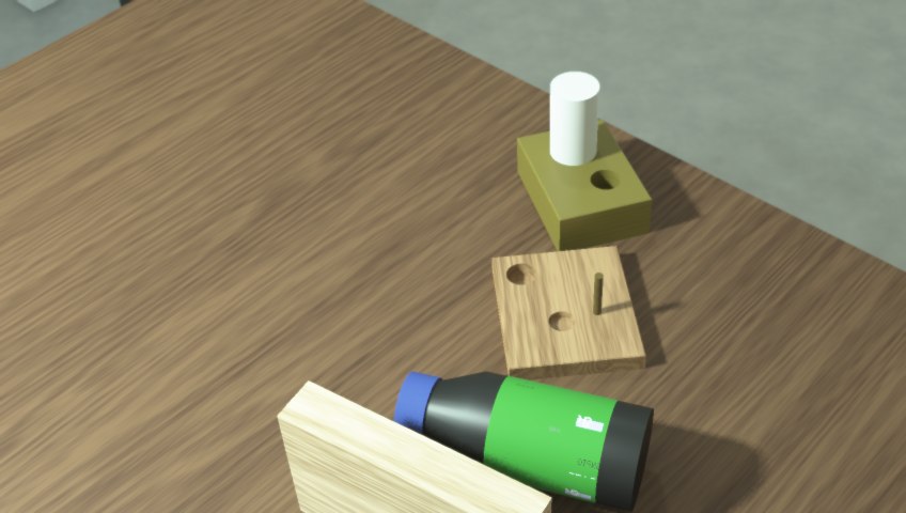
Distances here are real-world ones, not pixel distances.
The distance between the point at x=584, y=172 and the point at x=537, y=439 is 189 mm.
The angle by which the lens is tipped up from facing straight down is 46°.
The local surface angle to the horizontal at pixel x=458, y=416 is 42°.
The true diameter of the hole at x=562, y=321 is 13 mm.
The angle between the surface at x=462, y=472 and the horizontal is 0°.
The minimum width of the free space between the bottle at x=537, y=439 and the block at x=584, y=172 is 110 mm.
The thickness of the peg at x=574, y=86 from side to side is 25 mm.
